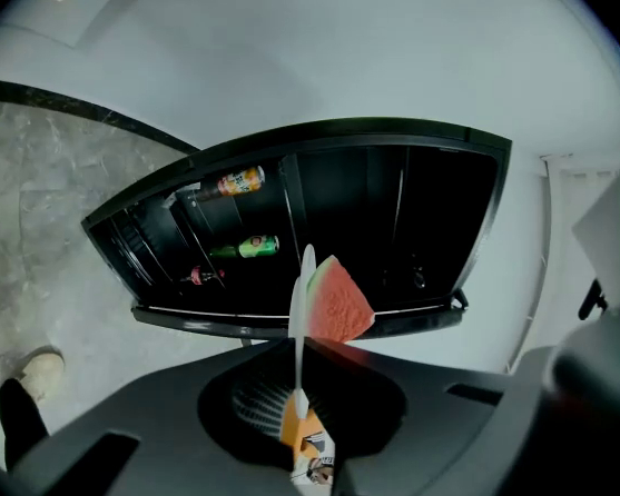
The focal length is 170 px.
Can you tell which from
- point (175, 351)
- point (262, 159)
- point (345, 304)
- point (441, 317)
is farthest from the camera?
point (175, 351)

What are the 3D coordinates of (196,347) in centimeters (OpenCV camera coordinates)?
(-58.4, 51.4, 67.4)

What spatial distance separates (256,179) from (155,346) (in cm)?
76.2

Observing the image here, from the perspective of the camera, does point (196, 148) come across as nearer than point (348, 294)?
No

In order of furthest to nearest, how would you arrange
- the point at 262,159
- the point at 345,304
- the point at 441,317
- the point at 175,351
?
the point at 175,351 > the point at 441,317 > the point at 262,159 > the point at 345,304

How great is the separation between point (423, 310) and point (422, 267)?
0.111 meters

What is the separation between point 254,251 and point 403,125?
440 mm

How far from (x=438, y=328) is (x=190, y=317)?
2.067ft

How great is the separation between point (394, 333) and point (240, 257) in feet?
1.511

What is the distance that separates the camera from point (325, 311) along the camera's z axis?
13.5cm

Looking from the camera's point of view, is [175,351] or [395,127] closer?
[395,127]

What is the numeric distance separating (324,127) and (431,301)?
1.343 ft

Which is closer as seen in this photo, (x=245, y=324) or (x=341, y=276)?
(x=341, y=276)

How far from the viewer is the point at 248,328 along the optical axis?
0.361 m

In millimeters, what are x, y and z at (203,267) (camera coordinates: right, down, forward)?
(-315, 55, 438)

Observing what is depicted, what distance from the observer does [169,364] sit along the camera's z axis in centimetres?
50.2

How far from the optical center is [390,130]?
0.572 ft

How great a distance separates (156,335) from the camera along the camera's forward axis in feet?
1.575

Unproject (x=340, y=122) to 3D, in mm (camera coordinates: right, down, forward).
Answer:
(37, -147, 173)

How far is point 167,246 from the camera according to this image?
43.0 centimetres

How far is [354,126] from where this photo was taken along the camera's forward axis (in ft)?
0.570

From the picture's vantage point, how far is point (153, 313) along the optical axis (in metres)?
0.391

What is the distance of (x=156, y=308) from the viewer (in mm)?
400
